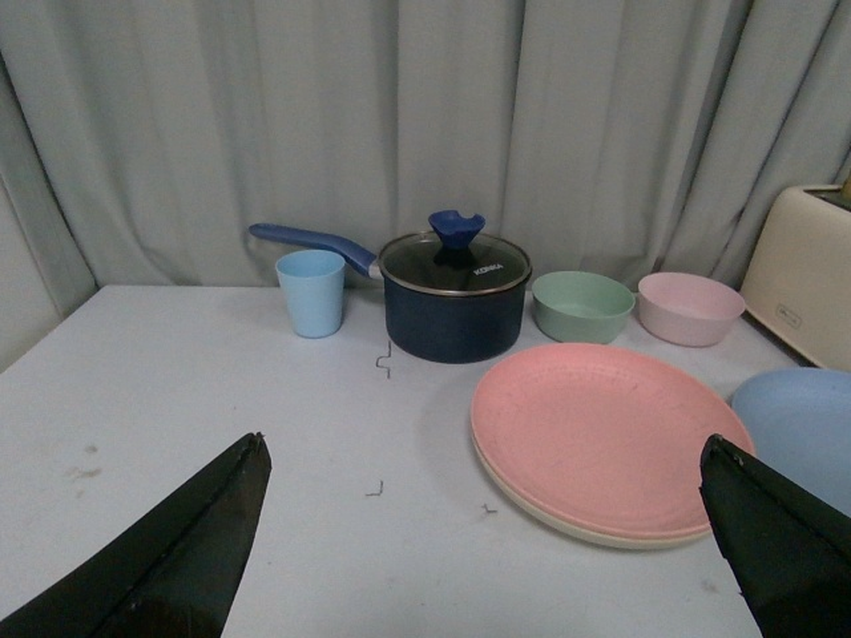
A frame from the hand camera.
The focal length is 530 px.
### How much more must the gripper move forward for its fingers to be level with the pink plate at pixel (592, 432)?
28.0 cm

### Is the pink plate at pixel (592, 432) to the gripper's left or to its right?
Right

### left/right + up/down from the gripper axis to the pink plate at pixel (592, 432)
Right: 13.9 cm, then down: 24.5 cm

